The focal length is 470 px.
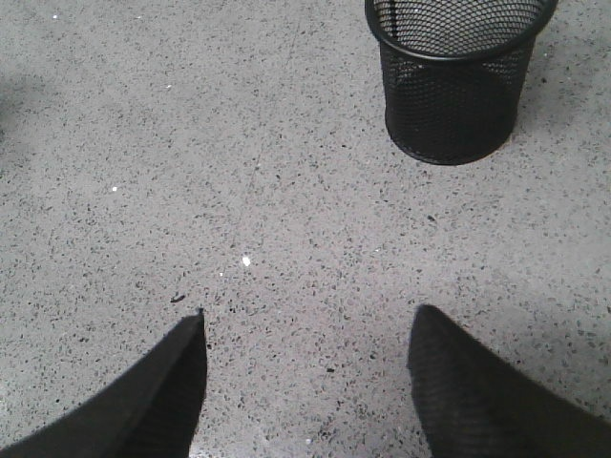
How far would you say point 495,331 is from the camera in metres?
0.24

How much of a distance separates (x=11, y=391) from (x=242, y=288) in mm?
156

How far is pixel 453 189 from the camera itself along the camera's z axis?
0.28m

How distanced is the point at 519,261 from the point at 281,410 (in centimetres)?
15.3

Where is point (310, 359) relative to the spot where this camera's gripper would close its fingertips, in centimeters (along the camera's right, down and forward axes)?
(0.0, 4.6, 14.3)

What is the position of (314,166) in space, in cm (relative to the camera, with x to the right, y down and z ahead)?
(0.4, -3.6, 31.5)

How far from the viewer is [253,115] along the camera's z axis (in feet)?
1.13

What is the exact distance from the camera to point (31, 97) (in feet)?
1.34

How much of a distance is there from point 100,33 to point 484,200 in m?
0.36

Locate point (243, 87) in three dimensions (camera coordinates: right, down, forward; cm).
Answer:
(-5.0, -10.1, 36.0)

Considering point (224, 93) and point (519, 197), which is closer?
point (519, 197)

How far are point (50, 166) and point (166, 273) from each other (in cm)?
14.8

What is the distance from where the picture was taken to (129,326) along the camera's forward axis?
29.2 cm

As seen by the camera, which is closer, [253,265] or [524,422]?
[524,422]

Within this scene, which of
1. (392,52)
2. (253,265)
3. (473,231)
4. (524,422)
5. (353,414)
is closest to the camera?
(524,422)

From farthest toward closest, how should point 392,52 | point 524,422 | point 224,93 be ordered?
point 224,93, point 392,52, point 524,422

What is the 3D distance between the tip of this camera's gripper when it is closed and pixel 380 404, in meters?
0.14

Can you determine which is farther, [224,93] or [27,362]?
[224,93]

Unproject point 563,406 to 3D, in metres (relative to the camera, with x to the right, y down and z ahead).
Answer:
(0.038, 0.028, 0.071)

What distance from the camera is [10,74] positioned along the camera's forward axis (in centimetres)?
42.9

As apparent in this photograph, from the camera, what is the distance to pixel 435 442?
101 mm

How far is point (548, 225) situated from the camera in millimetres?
263

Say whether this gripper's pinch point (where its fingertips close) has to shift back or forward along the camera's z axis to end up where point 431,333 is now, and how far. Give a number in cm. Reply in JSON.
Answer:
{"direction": "back", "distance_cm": 1.9}

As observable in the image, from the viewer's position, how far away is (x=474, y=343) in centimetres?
9.3

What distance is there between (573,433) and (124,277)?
29.1cm

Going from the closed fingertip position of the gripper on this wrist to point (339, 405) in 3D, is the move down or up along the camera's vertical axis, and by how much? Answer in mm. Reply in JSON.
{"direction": "down", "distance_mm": 66}

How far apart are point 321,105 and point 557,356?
8.44 inches
